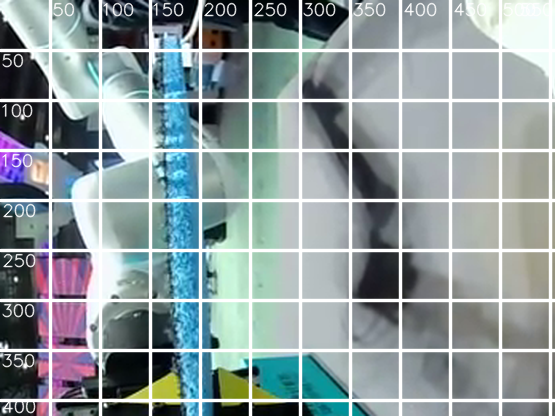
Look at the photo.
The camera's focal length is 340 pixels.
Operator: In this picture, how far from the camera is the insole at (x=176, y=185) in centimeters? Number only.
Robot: 7.7
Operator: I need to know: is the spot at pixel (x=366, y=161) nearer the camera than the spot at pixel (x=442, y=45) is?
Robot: no
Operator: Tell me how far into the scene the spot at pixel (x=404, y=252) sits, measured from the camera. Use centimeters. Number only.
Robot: 40.0
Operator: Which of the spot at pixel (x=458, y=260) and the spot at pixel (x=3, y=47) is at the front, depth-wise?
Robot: spot at pixel (x=458, y=260)
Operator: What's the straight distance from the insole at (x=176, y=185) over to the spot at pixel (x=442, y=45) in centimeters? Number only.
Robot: 37.1
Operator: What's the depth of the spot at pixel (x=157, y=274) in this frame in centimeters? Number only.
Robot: 29.9
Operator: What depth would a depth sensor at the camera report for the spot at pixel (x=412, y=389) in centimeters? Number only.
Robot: 34.2
